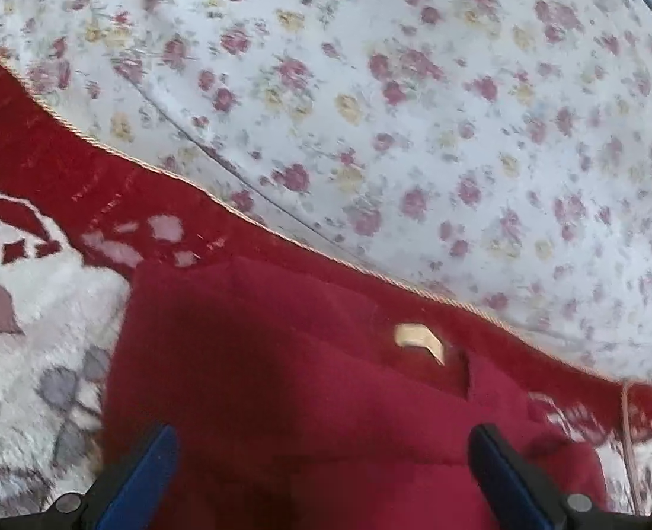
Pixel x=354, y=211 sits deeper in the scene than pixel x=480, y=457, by 24 centimetres.
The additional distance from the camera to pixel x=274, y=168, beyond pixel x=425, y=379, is 5 centimetres.
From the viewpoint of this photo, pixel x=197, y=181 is 32 centimetres away.
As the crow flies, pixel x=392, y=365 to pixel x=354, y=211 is 15 centimetres.
